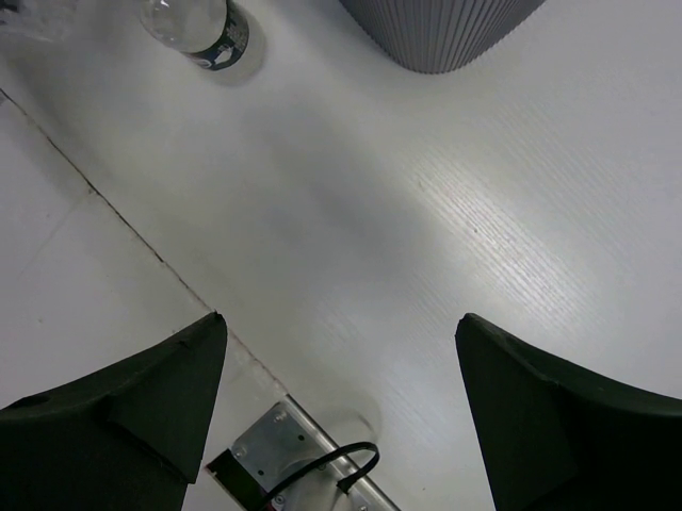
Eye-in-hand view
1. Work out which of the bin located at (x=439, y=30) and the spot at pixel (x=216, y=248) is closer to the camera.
bin located at (x=439, y=30)
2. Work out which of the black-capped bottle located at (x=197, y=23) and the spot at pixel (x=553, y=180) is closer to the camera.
black-capped bottle located at (x=197, y=23)
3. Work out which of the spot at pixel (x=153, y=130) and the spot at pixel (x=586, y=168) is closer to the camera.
spot at pixel (x=586, y=168)
